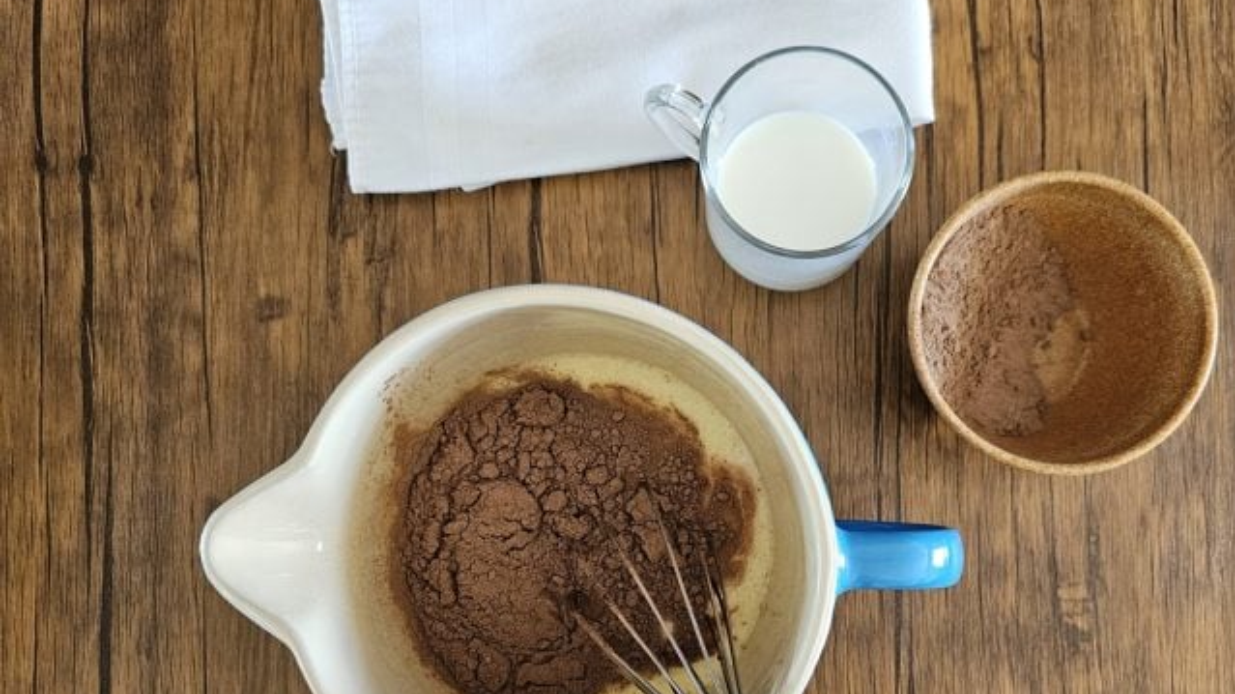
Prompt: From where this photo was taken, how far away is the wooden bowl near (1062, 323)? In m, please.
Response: 0.743

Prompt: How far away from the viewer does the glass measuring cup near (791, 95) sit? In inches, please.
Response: 28.3

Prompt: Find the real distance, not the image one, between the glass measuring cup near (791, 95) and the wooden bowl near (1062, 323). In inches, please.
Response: 5.5

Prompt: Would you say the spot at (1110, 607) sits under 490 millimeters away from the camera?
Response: no

